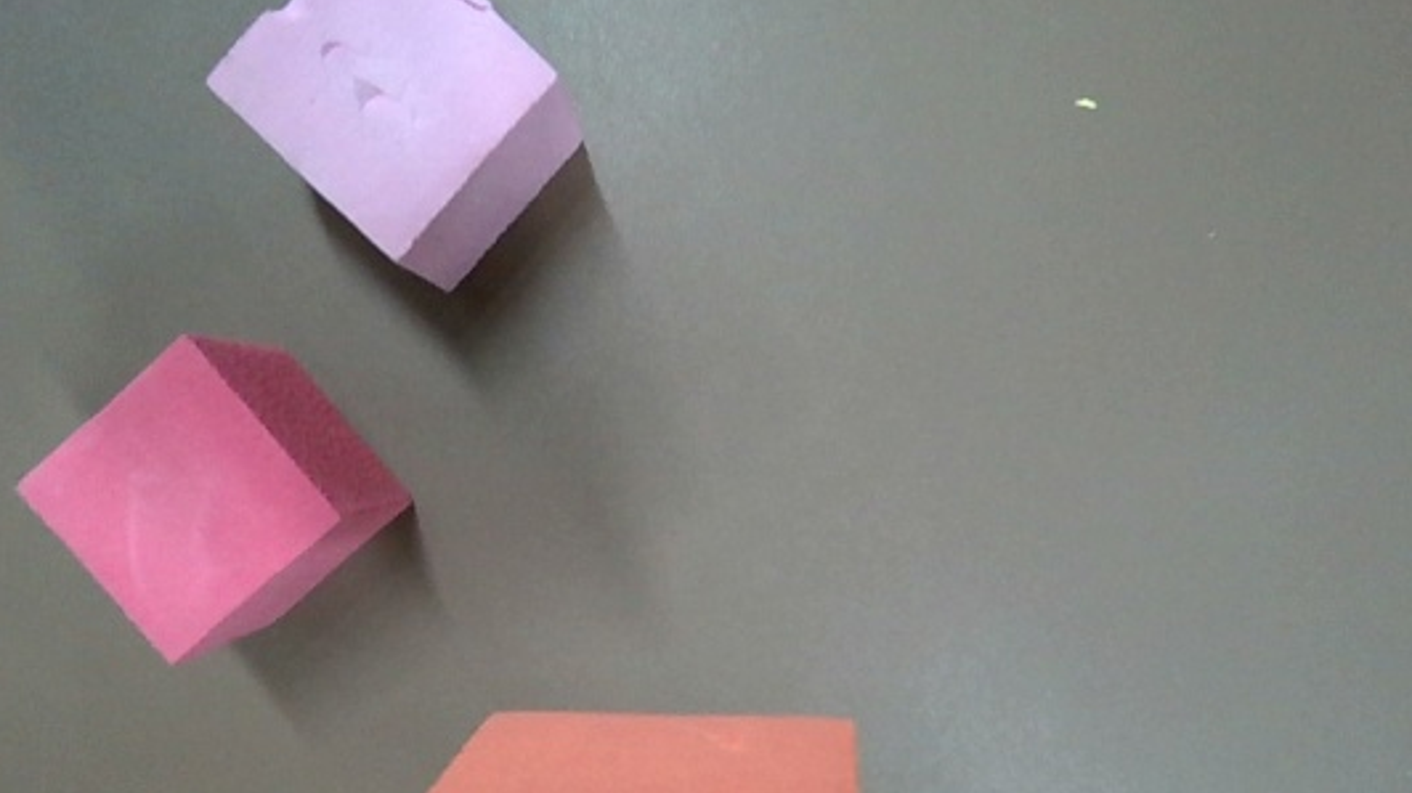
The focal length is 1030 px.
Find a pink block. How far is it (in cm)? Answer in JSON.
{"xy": [388, 83], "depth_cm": 24.2}
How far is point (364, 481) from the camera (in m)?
0.29
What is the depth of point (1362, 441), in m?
0.31
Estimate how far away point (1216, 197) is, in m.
0.30
